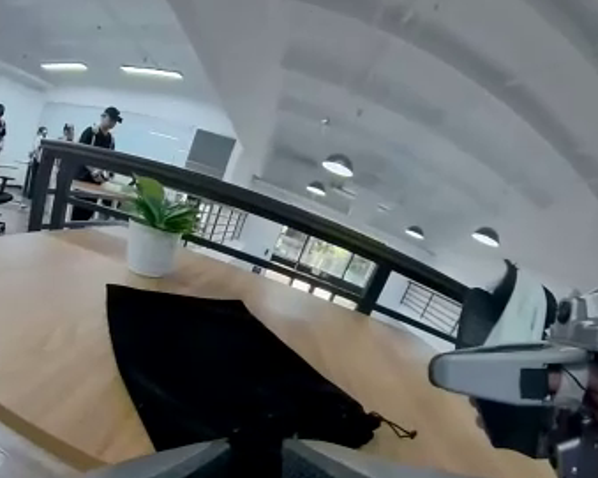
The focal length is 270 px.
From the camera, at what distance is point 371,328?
76.2cm

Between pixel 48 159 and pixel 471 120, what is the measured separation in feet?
16.139

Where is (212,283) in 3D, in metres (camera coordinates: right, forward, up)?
(-0.197, 0.584, -0.096)

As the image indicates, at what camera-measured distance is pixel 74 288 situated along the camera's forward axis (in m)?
0.300

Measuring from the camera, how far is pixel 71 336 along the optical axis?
203 mm

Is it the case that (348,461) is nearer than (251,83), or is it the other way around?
(348,461)

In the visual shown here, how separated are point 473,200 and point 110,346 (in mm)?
6756

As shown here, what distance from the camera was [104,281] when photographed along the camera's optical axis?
0.363m

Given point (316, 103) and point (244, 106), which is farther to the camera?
point (316, 103)

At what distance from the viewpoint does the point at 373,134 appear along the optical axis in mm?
5059

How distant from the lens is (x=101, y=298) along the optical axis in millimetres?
306

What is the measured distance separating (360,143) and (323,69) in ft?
5.790

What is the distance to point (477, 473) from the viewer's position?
9.17 inches

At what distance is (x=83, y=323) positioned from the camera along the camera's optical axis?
0.234 meters

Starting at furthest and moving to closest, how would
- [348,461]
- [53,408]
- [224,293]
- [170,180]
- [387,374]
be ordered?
[170,180] > [224,293] > [387,374] > [53,408] > [348,461]

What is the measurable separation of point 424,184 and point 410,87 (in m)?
2.511

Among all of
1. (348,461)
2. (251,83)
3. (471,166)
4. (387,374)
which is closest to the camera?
(348,461)

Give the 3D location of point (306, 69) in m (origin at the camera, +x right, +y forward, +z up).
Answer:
(0.170, 4.101, 2.662)

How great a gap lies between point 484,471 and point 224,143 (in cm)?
576.4

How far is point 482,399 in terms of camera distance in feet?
0.448

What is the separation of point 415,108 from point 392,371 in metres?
4.621

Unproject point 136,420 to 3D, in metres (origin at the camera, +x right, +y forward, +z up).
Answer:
(-0.122, 0.146, -0.133)

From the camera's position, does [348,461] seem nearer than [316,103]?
Yes
